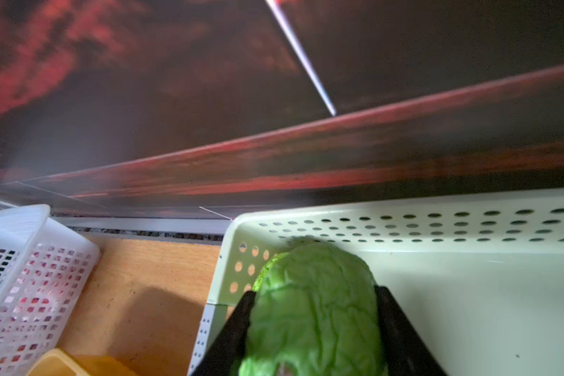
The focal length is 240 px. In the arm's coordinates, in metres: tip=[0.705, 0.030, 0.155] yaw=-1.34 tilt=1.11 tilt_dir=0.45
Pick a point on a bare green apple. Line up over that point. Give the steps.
Bare green apple: pixel (313, 310)
Going straight down, the gripper lands at: (310, 302)
Error right in the picture: about 0.010 m
Error up in the picture: about -0.004 m
Picture right, in the arm's axes = (cos(yaw), sin(yaw)) = (cos(-1.34), sin(-1.34)) = (0.229, -0.973)
Picture up, in the arm's axes = (-sin(yaw), cos(yaw)) = (0.973, 0.229)
Move = error right * picture right + error up * picture up = 0.010 * (0.229, -0.973) + (-0.004) * (0.973, 0.229) = (-0.002, -0.011) m
Target = tip + move = (0.705, 0.030) + (-0.002, -0.011) = (0.703, 0.019) m
Distance to move = sqrt((-0.002)^2 + (-0.011)^2) = 0.011 m
Already lined up (within 0.02 m)? 0.011 < 0.02, so yes
